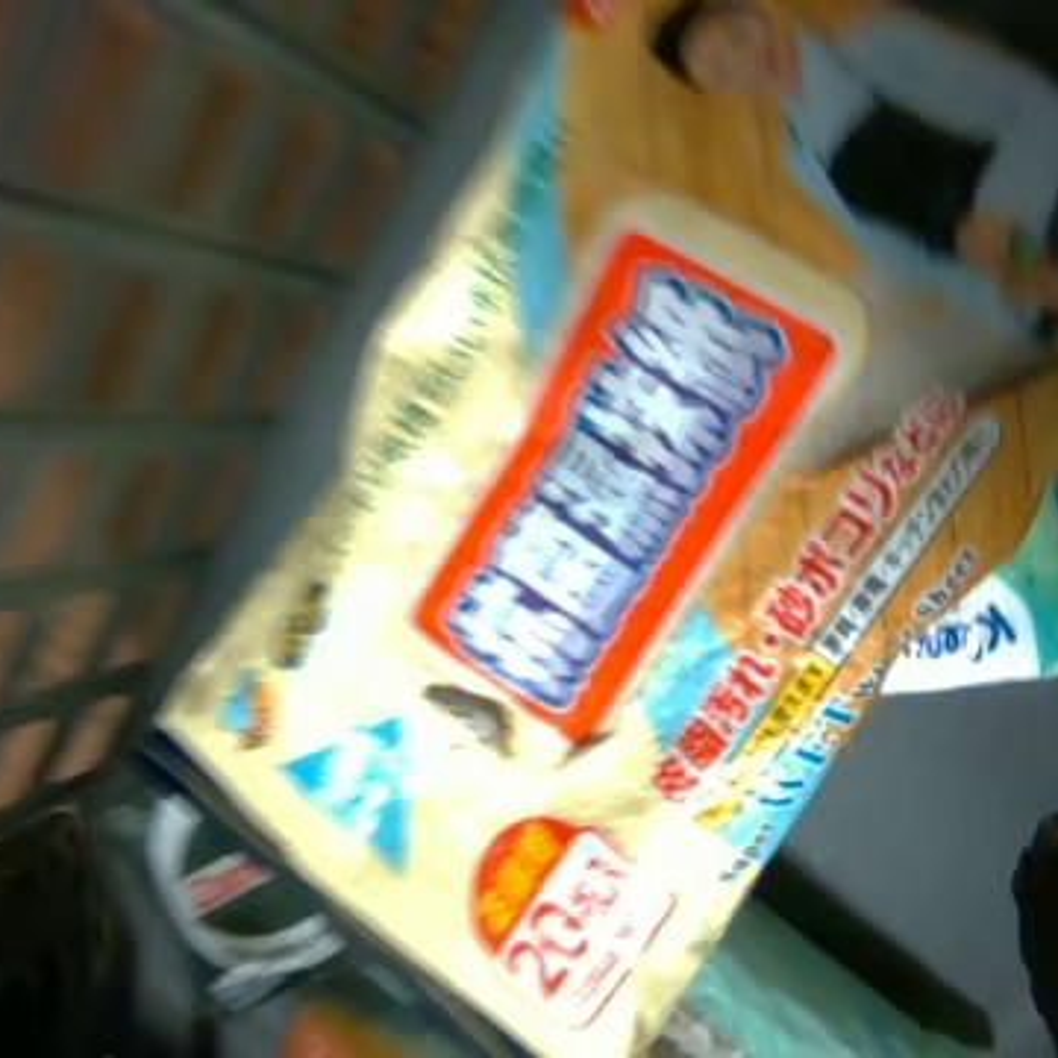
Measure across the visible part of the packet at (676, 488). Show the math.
True size ≈ 15.5 cm
Edge pixels: (400, 949), (836, 224)
Apparent size = √((836 − 400)² + (949 − 224)²) = 846 px
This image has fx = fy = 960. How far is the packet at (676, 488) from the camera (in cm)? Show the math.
Depth = focal length × true size / apparent size = 960 × 15.5 / 846 = 17.6 cm
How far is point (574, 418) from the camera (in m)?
0.17
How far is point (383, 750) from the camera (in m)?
0.18
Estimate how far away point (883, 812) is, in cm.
21.2
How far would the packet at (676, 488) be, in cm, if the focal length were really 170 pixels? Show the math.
Depth = focal length × true size / apparent size = 170 × 15.5 / 846 = 3.1 cm
